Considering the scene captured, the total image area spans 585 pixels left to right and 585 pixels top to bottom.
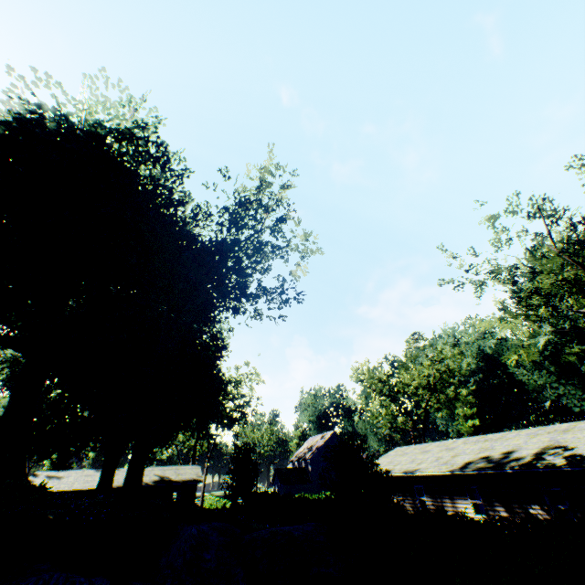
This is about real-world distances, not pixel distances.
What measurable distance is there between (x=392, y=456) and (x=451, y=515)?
20082 mm

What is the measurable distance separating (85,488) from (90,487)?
1.56 feet

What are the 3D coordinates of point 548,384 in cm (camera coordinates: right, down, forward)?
(5161, 1849, 5888)

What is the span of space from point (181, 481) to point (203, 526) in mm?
36056

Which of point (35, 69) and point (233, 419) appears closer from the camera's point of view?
point (35, 69)

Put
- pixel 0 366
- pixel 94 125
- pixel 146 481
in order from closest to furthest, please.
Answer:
pixel 94 125, pixel 0 366, pixel 146 481

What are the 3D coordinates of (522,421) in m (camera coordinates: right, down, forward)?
(55.46, 31.20, 70.56)

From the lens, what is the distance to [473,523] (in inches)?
388

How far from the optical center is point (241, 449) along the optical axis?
34219mm

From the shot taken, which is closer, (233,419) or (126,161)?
(126,161)

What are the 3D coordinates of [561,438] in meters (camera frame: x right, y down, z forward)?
(15.70, 8.50, 17.06)

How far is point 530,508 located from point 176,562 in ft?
59.5

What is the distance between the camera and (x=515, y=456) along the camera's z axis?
56.5 feet

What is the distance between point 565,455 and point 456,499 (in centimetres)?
819

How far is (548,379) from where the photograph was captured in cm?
5444

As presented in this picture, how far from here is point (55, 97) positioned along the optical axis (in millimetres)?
16609

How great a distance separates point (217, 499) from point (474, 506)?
136 ft

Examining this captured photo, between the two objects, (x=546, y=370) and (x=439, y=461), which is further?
(x=546, y=370)

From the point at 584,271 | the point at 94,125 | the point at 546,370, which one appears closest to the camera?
the point at 94,125

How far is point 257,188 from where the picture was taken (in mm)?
17734

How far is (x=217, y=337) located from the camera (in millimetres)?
35500

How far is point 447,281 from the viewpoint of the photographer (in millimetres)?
30703

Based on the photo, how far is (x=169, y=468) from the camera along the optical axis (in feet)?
145
